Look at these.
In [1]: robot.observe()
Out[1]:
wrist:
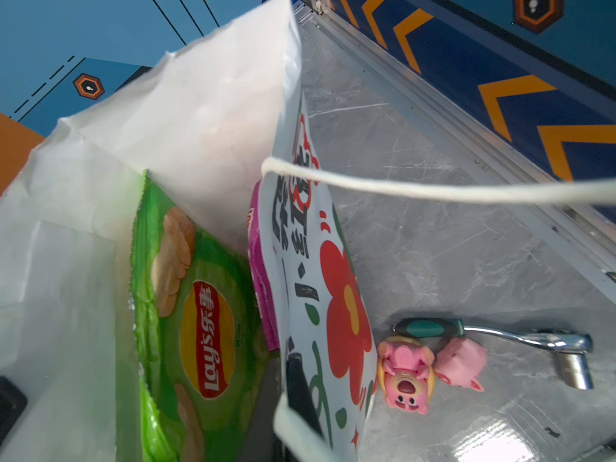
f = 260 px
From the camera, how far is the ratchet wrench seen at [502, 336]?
26.2 cm.
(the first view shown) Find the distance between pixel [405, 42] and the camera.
I'd say 41.4 cm.
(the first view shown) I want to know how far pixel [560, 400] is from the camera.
It's 24.9 cm away.
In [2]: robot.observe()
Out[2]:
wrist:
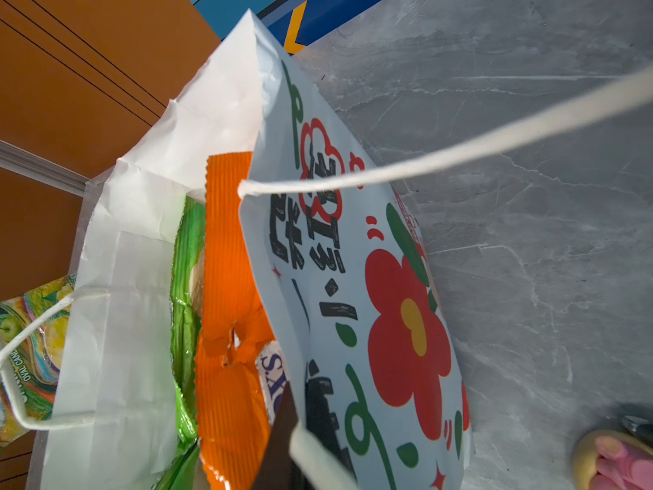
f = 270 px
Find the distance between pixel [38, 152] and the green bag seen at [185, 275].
That's roughly 82.8 cm.
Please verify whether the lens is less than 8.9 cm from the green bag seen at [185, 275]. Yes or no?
no
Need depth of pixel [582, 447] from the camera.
That's 23.9 cm.
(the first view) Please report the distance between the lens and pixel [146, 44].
Approximately 44.4 cm.
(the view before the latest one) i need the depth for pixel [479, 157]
It's roughly 35.0 cm from the lens.
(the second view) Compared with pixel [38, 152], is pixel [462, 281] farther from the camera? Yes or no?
no
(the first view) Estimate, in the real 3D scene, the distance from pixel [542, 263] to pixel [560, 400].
I get 11.2 cm.
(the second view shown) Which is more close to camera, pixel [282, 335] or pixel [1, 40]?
Pixel [282, 335] is nearer.
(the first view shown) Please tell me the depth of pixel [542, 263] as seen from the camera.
Pixel [542, 263] sits about 28.0 cm away.
